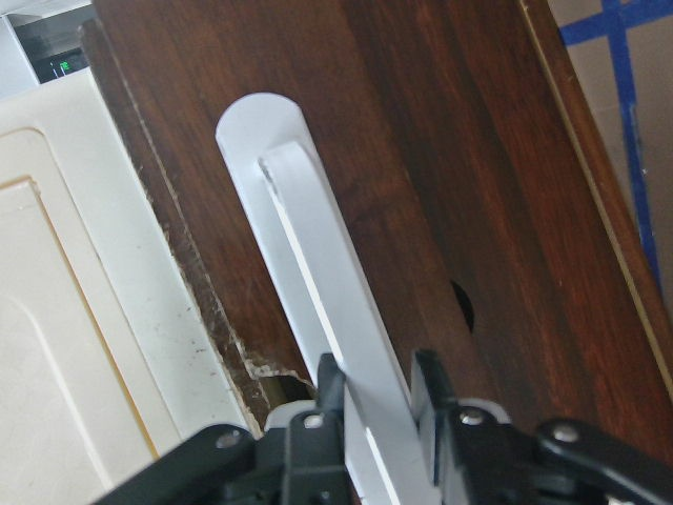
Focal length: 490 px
The camera sees pixel <242, 386> at a depth of 8 inches.
The camera sees the white bar at <315, 253> at a depth of 5 inches.
The camera sees pixel <281, 182> at a depth of 5 inches.
The camera sees pixel <54, 259> at a depth of 8 inches.
